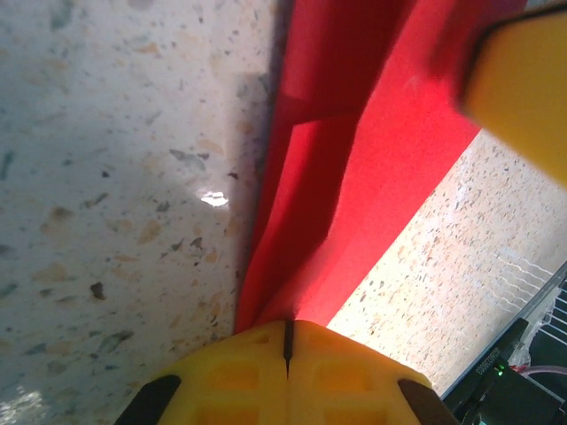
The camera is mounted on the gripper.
Does pixel (149,306) lie beyond 10 cm of the camera?
No.
Does pixel (242,196) lie beyond 10 cm of the camera?
No.
Does pixel (260,216) lie beyond 9 cm of the camera?
No.
Does pixel (516,331) lie beyond 23 cm of the camera?
Yes.
Does pixel (427,229) lie beyond 9 cm of the camera?
Yes.
